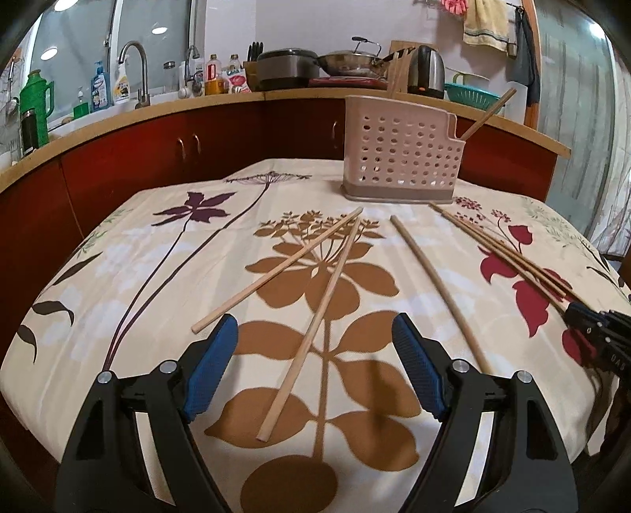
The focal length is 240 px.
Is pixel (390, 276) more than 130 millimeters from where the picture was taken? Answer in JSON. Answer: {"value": true}
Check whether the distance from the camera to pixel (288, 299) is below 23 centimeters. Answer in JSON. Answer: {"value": true}
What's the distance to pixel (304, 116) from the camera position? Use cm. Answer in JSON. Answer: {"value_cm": 79.7}
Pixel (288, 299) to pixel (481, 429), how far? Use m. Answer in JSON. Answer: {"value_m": 0.166}
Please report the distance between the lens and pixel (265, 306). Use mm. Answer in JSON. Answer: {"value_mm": 176}
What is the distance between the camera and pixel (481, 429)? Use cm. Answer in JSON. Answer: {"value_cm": 9.0}
